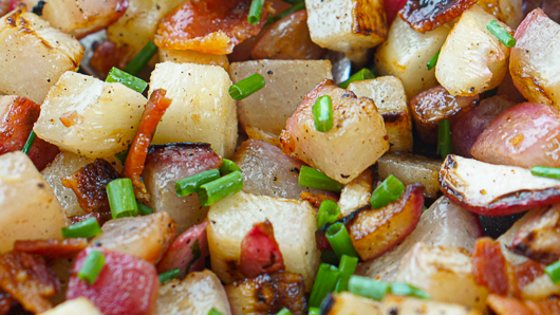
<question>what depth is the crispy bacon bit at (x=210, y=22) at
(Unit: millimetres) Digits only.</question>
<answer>187</answer>
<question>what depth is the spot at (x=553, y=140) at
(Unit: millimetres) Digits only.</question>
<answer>167</answer>
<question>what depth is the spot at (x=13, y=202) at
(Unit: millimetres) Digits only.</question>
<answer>156</answer>
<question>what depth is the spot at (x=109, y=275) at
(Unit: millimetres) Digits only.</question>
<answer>154</answer>
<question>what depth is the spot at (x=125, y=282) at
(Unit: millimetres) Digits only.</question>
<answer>154</answer>
